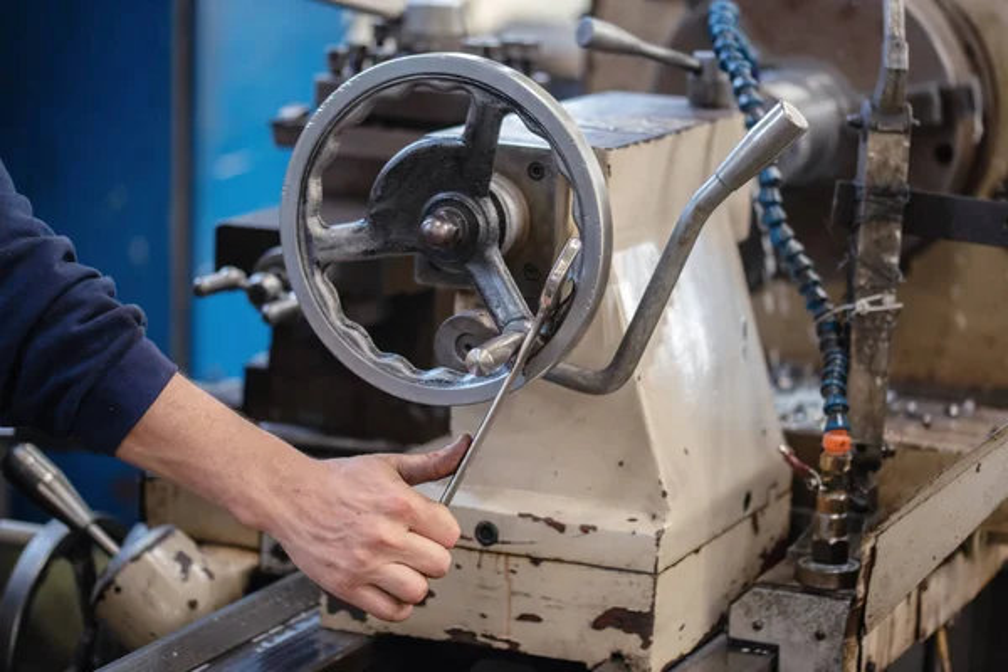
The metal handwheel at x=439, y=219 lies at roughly 1.36 m from the camera.
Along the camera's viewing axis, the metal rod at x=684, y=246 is 1.37 m out.
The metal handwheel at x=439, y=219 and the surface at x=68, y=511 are 0.52 m apart.
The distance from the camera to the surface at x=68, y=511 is 1.74 m.
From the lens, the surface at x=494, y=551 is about 1.47 m away.
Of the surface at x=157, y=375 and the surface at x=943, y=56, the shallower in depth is the surface at x=157, y=375.
